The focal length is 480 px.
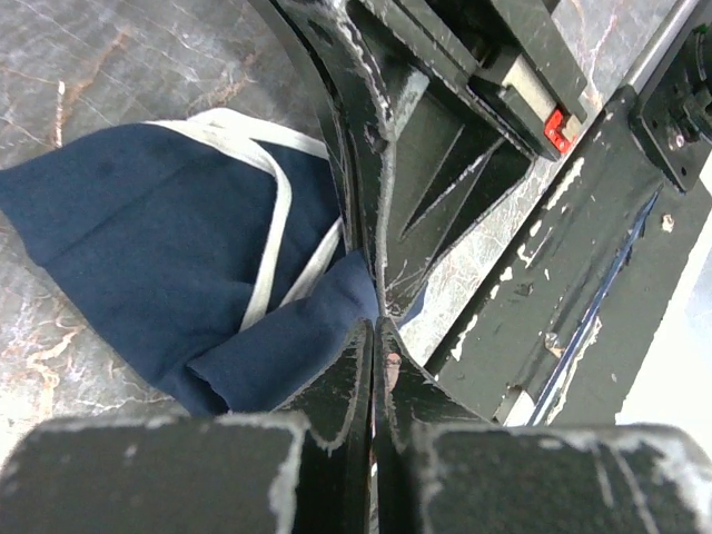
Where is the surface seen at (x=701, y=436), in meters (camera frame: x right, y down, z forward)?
(0.226, 0.111, 0.300)

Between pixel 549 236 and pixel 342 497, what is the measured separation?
0.23 meters

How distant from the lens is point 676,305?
0.30 metres

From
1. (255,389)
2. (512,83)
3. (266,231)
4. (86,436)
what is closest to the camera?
(86,436)

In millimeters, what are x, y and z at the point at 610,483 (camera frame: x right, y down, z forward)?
(17, 14, 30)

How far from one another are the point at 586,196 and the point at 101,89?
0.25m

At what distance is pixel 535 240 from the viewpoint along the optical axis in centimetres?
25.1

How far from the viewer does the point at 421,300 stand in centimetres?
20.9

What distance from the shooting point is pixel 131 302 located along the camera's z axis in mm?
156

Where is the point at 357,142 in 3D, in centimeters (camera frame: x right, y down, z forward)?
(0.1, -3.6, 14.1)

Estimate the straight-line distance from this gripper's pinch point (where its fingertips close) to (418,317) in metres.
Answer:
0.07

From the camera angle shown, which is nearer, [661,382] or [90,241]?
[90,241]

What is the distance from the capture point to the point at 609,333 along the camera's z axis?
0.27 m

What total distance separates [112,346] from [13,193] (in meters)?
0.05

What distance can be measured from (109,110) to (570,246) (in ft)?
0.75

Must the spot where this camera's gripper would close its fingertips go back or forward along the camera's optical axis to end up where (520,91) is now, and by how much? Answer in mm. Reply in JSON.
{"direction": "back", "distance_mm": 19}

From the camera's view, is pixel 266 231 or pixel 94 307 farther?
pixel 266 231

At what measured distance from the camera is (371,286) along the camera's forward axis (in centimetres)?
17.6

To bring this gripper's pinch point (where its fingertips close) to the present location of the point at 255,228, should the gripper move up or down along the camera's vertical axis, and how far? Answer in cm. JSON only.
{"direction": "up", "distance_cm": 3.3}

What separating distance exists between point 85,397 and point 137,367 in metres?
0.02

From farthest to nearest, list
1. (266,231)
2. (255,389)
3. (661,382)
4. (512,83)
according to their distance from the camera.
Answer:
(661,382) > (266,231) > (255,389) > (512,83)

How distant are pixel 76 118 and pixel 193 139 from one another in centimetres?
3.6

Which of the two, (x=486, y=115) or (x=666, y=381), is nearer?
(x=486, y=115)

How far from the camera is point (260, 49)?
0.632 feet

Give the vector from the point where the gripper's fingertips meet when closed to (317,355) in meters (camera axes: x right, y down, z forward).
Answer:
(-0.018, 0.009, 0.006)

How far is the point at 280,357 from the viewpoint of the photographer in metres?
0.15

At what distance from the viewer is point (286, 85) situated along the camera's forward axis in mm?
196
